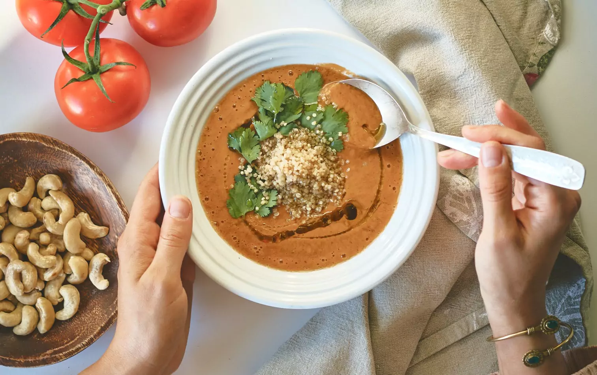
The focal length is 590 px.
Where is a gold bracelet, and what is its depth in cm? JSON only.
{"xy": [543, 326], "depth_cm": 42.2}
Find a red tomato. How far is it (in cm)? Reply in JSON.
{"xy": [115, 84], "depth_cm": 42.4}
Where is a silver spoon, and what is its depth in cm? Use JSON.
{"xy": [518, 154], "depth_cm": 36.2}
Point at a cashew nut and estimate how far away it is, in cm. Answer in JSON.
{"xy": [98, 271], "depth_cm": 44.4}
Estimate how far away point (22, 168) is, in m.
0.45
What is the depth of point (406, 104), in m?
0.43
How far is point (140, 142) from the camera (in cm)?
47.3
